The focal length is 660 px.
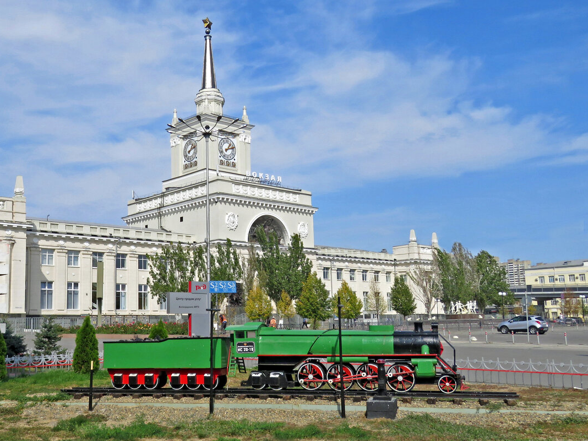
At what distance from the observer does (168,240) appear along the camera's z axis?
68.0 m

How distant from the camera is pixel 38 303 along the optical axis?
2260 inches

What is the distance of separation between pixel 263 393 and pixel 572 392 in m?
9.47

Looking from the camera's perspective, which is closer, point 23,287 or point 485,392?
point 485,392

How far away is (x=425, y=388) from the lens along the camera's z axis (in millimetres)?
22451

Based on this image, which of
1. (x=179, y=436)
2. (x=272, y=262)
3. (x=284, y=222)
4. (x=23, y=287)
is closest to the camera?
(x=179, y=436)

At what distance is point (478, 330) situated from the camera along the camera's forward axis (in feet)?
192

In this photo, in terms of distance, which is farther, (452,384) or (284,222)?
(284,222)

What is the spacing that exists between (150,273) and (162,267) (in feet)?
11.4

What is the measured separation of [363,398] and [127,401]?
6967 mm

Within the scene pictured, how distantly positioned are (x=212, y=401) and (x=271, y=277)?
47.6 metres

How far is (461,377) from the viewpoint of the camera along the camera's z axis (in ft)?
68.6

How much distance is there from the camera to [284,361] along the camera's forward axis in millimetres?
21438

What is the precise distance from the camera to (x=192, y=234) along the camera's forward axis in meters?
71.1

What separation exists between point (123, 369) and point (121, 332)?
25167 millimetres

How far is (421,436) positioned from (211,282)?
20782 mm

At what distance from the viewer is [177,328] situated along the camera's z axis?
48878 millimetres

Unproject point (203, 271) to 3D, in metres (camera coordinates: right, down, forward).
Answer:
(-8.35, 4.72, 60.63)

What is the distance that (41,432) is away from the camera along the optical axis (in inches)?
610

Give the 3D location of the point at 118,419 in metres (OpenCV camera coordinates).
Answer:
(-4.55, 5.15, 17.03)

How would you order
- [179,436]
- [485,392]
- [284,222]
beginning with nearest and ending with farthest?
[179,436] < [485,392] < [284,222]

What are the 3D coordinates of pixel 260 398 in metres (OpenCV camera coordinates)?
(-1.02, 5.34, 19.77)
